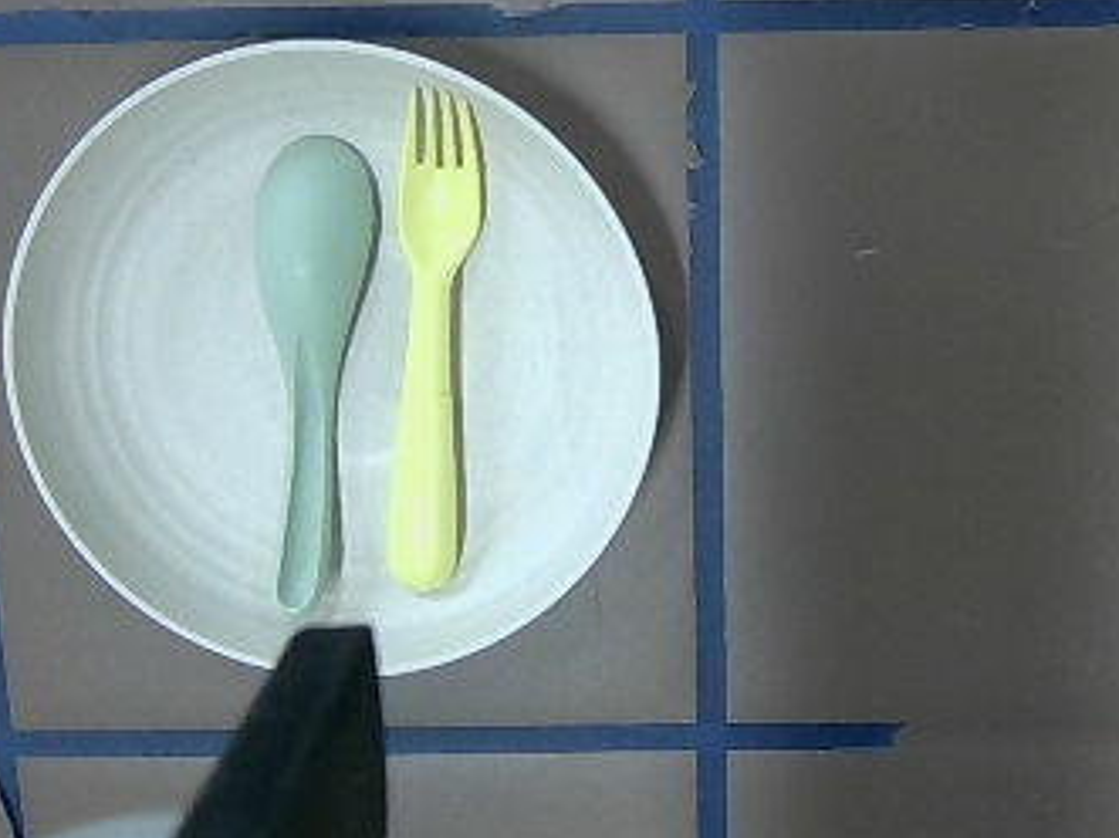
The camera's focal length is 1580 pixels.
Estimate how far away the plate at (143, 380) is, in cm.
48.5
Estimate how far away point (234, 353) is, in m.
0.50
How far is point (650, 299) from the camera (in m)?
0.50
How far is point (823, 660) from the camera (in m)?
0.52
